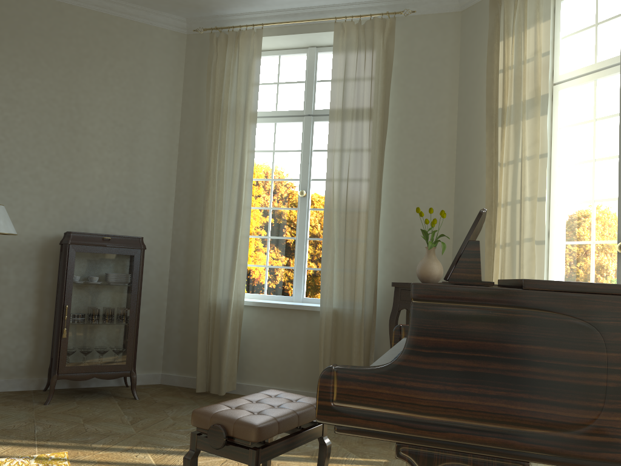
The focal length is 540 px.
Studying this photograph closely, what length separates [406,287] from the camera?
166 inches

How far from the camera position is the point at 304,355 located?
483 centimetres

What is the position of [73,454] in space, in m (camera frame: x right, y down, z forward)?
(-1.41, 1.32, 3.21)

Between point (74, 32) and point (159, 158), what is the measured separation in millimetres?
1358

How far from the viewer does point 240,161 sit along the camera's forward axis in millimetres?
4919

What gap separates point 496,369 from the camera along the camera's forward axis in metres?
1.37

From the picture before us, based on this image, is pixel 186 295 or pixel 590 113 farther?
pixel 186 295

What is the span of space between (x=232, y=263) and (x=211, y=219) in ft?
1.63

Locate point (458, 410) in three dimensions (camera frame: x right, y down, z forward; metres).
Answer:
(0.38, 0.46, 1.39)

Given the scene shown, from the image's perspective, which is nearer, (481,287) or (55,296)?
(481,287)

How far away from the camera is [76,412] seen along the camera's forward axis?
4.07 meters

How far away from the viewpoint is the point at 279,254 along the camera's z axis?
531 cm

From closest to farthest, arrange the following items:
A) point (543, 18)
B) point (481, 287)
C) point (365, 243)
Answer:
1. point (481, 287)
2. point (543, 18)
3. point (365, 243)

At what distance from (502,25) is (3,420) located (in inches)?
181

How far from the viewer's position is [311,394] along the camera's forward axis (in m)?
4.75

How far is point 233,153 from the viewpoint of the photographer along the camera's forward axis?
502cm

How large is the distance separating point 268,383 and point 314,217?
1.62 metres

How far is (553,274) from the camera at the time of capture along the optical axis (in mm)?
3990

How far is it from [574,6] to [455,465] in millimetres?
3857

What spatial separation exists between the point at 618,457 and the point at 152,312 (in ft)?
14.9

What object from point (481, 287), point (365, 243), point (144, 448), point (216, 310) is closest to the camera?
point (481, 287)

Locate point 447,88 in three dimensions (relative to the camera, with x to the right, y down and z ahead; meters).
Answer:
(1.18, -1.25, 4.65)

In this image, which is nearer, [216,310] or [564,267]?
[564,267]
